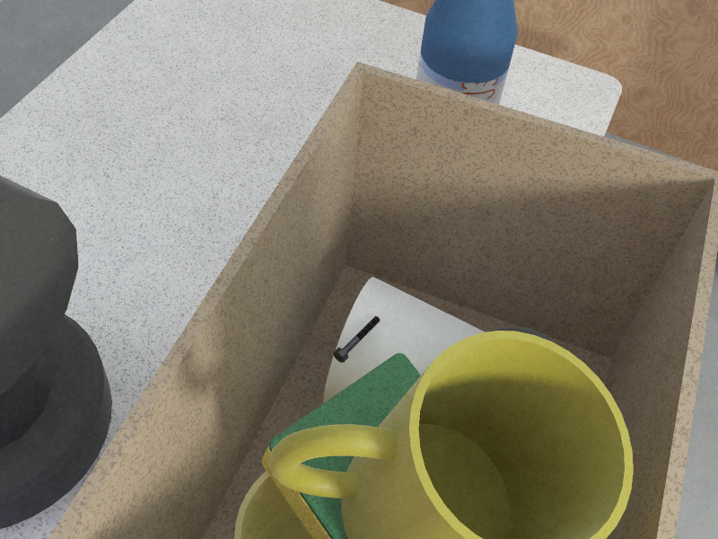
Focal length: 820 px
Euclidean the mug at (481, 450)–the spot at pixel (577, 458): 7 cm.
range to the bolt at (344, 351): 43 cm.
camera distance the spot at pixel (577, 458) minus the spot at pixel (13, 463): -14 cm.
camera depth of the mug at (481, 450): 36 cm.
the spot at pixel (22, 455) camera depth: 44 cm.
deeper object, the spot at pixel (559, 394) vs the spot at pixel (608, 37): The spot at pixel (608, 37).
